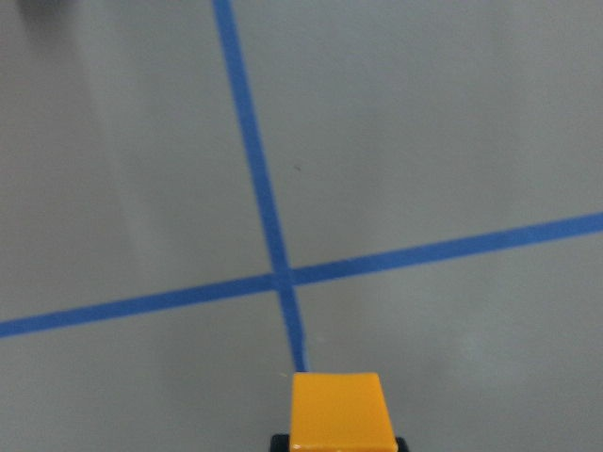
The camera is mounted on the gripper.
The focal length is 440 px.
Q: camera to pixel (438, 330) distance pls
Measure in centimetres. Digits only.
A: 23.9
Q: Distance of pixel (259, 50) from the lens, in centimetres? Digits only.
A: 22.7
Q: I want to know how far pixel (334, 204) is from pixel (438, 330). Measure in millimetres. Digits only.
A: 90
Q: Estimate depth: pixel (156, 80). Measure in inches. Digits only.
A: 9.2
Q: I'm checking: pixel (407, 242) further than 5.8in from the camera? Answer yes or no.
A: Yes.
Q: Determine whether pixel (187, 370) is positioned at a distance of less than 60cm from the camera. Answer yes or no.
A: Yes.
